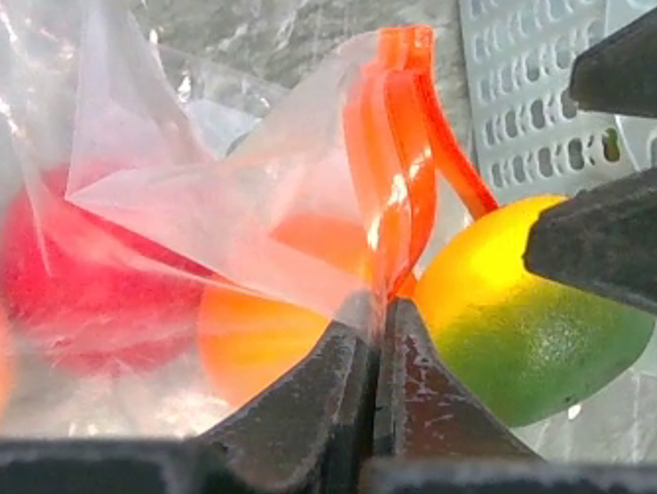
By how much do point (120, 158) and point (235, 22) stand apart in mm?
85

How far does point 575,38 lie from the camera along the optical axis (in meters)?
0.311

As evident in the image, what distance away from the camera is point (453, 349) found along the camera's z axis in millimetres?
216

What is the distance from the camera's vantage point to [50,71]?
1.101ft

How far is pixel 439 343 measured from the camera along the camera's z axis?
219 mm

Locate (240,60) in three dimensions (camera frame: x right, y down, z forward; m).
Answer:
(-0.041, -0.088, 0.368)

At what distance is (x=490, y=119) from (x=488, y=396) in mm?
201

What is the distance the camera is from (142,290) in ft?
1.018

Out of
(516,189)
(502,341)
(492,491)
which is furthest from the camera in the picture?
(516,189)

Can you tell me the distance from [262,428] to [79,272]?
0.792 ft

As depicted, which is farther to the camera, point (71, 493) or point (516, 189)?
point (516, 189)

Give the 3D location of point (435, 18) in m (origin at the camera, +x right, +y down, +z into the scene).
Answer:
(0.058, -0.124, 0.409)

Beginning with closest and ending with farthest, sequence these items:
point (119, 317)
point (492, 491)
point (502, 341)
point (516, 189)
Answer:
point (492, 491) → point (502, 341) → point (119, 317) → point (516, 189)

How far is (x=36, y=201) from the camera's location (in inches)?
12.72

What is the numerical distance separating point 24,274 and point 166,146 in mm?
81

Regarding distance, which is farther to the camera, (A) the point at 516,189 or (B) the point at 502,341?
(A) the point at 516,189

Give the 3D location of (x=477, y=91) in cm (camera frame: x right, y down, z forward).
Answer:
(7.7, -8.1, 39.2)

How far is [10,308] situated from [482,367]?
7.25 inches

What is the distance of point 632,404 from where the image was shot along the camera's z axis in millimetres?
445

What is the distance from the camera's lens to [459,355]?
215mm

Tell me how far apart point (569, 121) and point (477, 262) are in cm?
13.1

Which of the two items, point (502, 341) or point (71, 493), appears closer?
point (71, 493)

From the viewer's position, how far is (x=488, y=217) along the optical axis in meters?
0.226
